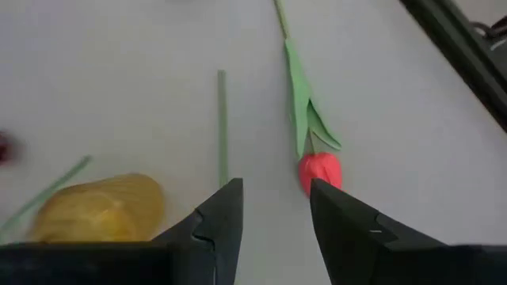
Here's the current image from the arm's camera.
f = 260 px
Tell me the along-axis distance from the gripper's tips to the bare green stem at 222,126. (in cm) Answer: approximately 12.8 centimeters
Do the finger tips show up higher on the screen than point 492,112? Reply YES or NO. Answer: NO
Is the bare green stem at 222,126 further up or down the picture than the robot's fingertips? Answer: up
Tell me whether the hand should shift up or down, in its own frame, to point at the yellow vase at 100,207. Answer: down
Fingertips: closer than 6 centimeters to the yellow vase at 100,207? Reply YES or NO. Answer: NO
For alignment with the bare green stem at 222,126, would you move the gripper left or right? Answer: left
